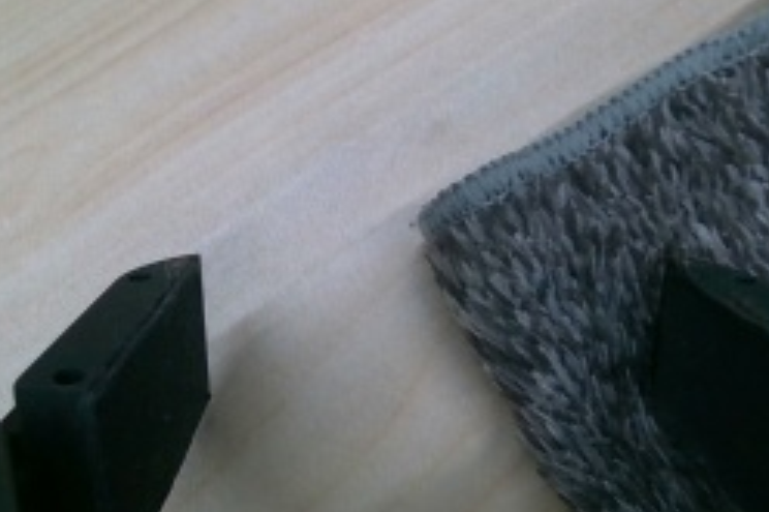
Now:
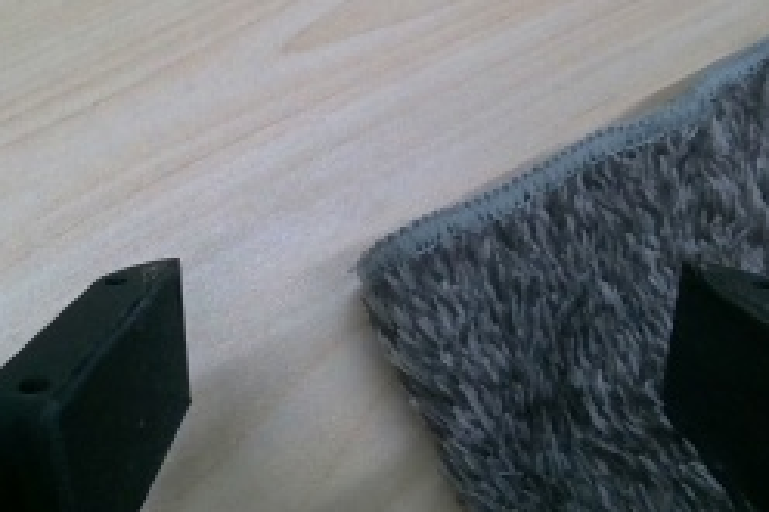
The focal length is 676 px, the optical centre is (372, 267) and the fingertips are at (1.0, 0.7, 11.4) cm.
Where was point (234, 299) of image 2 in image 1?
[289, 236]
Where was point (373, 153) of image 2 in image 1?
[430, 70]
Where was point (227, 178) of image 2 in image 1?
[277, 110]
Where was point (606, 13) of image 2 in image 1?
out of view
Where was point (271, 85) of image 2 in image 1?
[317, 6]
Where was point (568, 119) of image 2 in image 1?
[654, 13]
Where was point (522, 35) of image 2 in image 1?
out of view
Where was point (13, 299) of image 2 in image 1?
[71, 249]
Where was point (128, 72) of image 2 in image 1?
[169, 9]
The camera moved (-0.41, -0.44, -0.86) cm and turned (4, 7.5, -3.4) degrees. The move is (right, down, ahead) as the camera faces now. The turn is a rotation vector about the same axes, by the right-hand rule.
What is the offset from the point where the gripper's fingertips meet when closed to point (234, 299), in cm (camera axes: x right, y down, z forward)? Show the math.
In image 1: (289, 236)
Lens distortion: small
With the camera's turn undone = (289, 236) rotated by (-4, -7.5, 3.4) degrees = (198, 275)
Shift in x = 198 - 234 = -36 px
Pixels from centre = 198 - 372 = -174 px
Depth = (focal length * move right - pixels from centre * move ahead) / shift = (676 * (-0.41) - (-174) * (-0.86)) / (-36) = (-277.16 - 149.64) / (-36) = -426.8 / (-36) = 11.9 cm
Right of the camera = (x - centre x) * depth / focal length = (234 - 372) * 11.9 / 676 = -2.4 cm
Down from the camera = (y - centre y) * depth / focal length = (299 - 267) * 11.9 / 676 = 0.6 cm
From the fingertips = (right, down, depth) - fingertips = (-2.4, 0.6, 11.9) - (1.0, 0.7, 11.4) = (-3.4, -0.1, 0.5) cm
Would the fingertips close on that exact spot? maybe
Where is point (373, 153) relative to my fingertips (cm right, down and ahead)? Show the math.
In image 1: (430, 70)
Lens distortion: small
With the camera's turn undone = (430, 70) rotated by (-4, -7.5, 3.4) degrees = (351, 122)
Shift in y = 122 - 153 = -31 px
Pixels from centre = 122 - 267 = -145 px
Depth = (focal length * move down - pixels from centre * move ahead) / shift = (676 * (-0.44) - (-145) * (-0.86)) / (-31) = (-297.44 - 124.7) / (-31) = -422.14 / (-31) = 13.6 cm
Right of the camera = (x - centre x) * depth / focal length = (373 - 372) * 13.6 / 676 = 0.0 cm
Down from the camera = (y - centre y) * depth / focal length = (153 - 267) * 13.6 / 676 = -2.3 cm
From the fingertips = (right, down, depth) - fingertips = (0.0, -2.3, 13.6) - (1.0, 0.7, 11.4) = (-1.0, -3.0, 2.2) cm
Would the fingertips close on that exact spot? no
